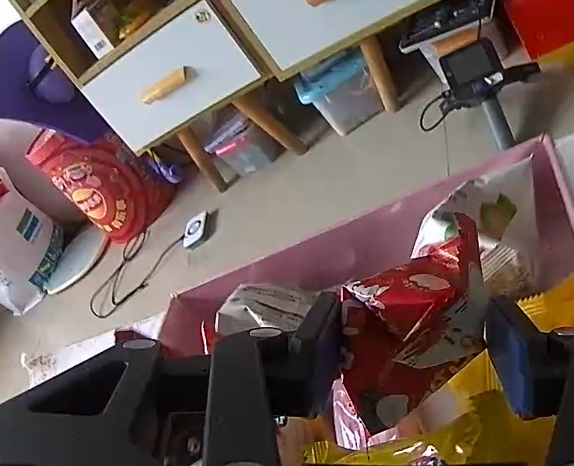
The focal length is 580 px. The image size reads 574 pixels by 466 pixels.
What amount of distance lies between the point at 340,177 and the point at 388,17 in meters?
0.30

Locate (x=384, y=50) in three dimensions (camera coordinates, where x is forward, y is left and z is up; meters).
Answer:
(1.047, -0.178, 0.344)

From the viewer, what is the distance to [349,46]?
0.99 meters

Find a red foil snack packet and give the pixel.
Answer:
(404, 322)

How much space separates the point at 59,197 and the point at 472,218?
65.67 inches

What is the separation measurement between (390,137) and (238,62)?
315 mm

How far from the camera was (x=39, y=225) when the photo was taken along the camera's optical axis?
1.66m

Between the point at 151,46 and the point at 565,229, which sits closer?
the point at 565,229

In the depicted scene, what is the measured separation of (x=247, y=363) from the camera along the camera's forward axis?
0.09 meters

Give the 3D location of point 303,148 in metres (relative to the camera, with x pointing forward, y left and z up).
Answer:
(1.206, -0.033, 0.175)

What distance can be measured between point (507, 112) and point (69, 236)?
1.39m

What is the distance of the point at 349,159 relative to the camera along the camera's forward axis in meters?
1.09

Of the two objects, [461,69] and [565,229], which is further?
[461,69]

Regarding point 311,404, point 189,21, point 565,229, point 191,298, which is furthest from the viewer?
point 189,21

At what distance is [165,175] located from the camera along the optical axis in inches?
51.60

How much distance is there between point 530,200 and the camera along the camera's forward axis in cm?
24.1

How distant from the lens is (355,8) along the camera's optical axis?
93.2 cm

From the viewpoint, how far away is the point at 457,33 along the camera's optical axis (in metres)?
0.94
